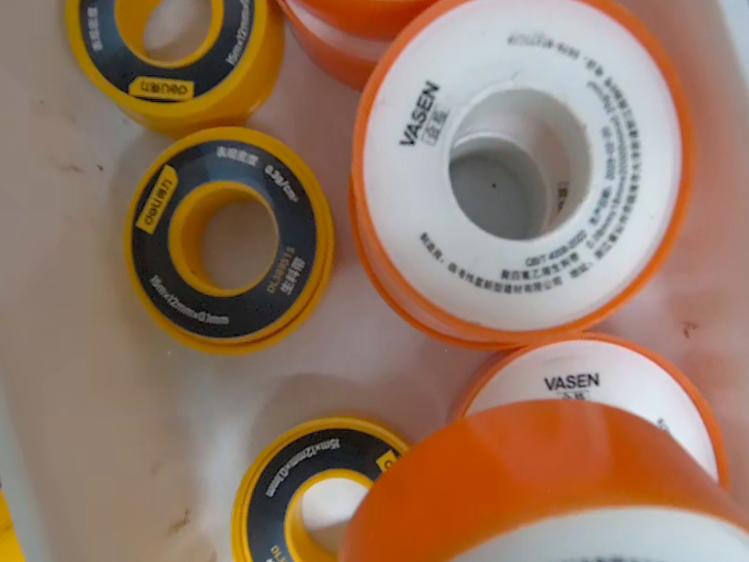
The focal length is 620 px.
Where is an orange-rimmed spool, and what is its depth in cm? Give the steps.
Pixel: (479, 45)
Edge pixels: (353, 162), (690, 162)
Span in pixels = 690 - 353 = 337 px
Physical span: about 7.2 cm
Depth = focal length * physical span / span in pixels = 620 * 7.2 / 337 = 13.2 cm
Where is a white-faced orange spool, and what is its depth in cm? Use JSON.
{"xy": [547, 518], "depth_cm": 7.1}
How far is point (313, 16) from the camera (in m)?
0.154
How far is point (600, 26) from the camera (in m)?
0.130
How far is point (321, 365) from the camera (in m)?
0.179
